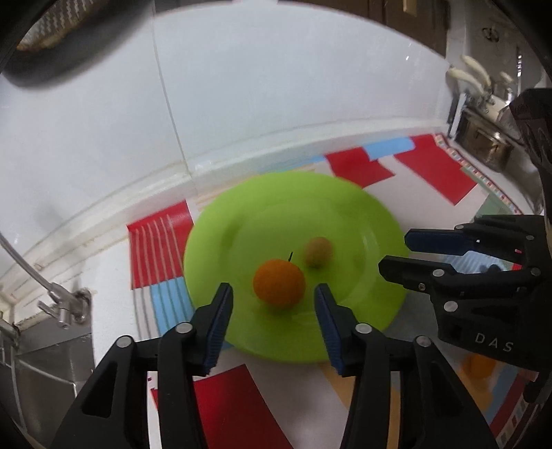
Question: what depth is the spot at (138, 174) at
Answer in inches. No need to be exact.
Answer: around 8 inches

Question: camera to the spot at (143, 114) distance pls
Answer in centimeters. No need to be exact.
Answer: around 17 centimeters

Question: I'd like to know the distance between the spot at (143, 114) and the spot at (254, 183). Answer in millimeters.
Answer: around 156 millimeters

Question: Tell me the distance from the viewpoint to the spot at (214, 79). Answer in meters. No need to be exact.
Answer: around 0.18 meters

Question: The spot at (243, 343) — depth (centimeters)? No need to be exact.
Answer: around 14 centimeters

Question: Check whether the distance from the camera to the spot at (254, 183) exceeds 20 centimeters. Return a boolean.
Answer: true

